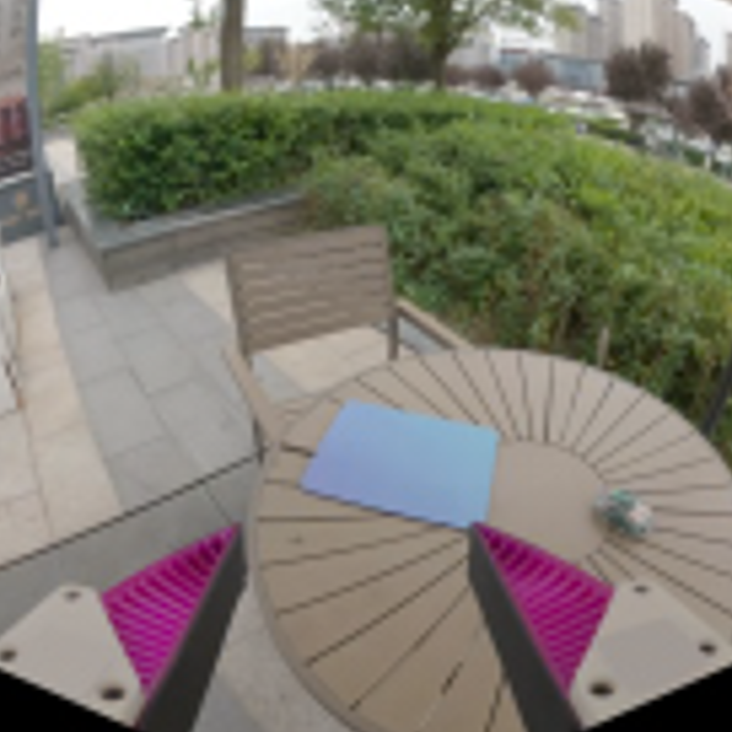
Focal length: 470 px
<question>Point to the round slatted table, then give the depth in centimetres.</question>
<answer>(567, 427), 77 centimetres</answer>
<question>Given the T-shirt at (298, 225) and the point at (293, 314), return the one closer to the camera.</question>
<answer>Not in frame.</answer>
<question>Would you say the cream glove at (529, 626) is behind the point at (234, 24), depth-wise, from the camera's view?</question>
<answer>Cream glove not found.</answer>
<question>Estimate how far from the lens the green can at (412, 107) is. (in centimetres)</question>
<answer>Not in view.</answer>
